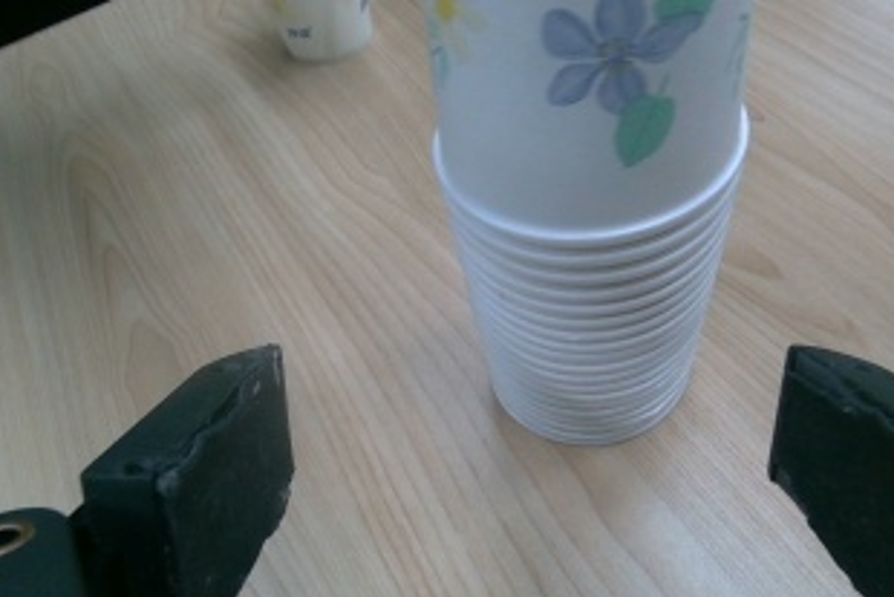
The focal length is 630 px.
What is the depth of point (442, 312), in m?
0.252
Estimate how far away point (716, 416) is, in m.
0.211
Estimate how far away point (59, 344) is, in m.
0.275
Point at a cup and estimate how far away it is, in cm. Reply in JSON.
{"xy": [327, 41], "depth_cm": 35.6}
